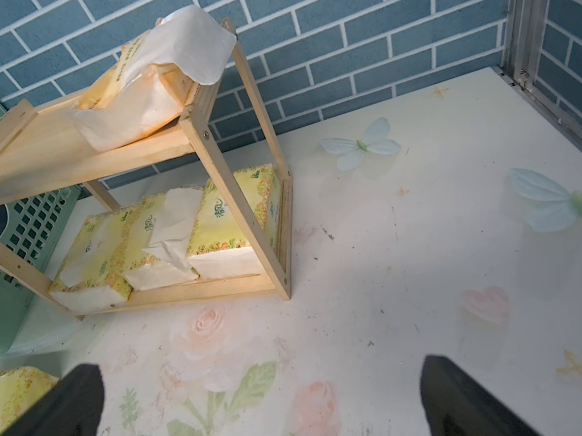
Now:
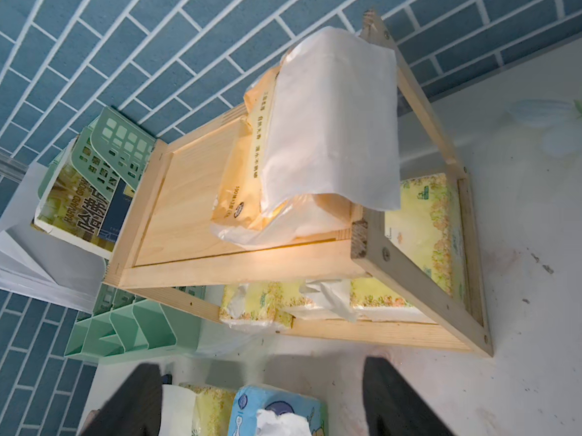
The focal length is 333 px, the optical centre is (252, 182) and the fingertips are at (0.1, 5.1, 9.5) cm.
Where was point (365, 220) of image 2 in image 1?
[195, 103]
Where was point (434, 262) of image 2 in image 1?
[255, 216]
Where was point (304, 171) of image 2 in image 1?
[155, 58]
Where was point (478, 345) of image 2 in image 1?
[280, 283]
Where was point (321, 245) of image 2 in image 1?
[160, 133]
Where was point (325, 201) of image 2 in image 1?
[167, 82]
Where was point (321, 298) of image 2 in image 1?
[161, 251]
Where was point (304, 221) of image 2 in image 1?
[149, 105]
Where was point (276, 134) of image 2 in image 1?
[140, 52]
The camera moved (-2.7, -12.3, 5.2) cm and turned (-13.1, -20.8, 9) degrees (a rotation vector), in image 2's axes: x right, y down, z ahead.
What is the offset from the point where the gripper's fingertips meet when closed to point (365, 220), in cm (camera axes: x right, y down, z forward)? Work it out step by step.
Match in image 1: (195, 103)
Lens distortion: small
With the camera's turn undone = (195, 103) rotated by (13.1, 20.8, -9) degrees = (298, 17)
Disparity in y = 17 − 220 = -203 px
Pixels from centre = 17 − 182 = -165 px
Depth = (focal length × move down − pixels from centre × move ahead) / disparity = (333 × (-12.3) − (-165) × 5.2) / (-203) = (-4095.9 − (-858)) / (-203) = -3237.9 / (-203) = 16.0 cm
Right of the camera = (x − centre x) × depth / focal length = (365 − 252) × 16.0 / 333 = 5.4 cm
Down from the camera = (y − centre y) × depth / focal length = (220 − 182) × 16.0 / 333 = 1.8 cm
From the fingertips = (right, down, depth) − fingertips = (5.4, 1.8, 16.0) − (0.1, 5.1, 9.5) = (5.3, -3.3, 6.5) cm
Would closing now pinch that exact spot? no
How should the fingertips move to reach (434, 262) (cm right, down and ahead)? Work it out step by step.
Match in image 1: (255, 216)
Lens distortion: small
With the camera's turn undone = (255, 216) rotated by (13.1, 20.8, -9) degrees = (382, 127)
Disparity in y = 127 − 262 = -135 px
Pixels from centre = 127 − 182 = -55 px
Depth = (focal length × move down − pixels from centre × move ahead) / disparity = (333 × (-12.3) − (-55) × 5.2) / (-135) = (-4095.9 − (-286)) / (-135) = -3809.9 / (-135) = 28.2 cm
Right of the camera ≈ 15.4 cm
Down from the camera ≈ 6.3 cm
From the fingertips = (right, down, depth) − fingertips = (15.4, 6.3, 28.2) − (0.1, 5.1, 9.5) = (15.3, 1.2, 18.7) cm
Would closing now pinch that exact spot? no
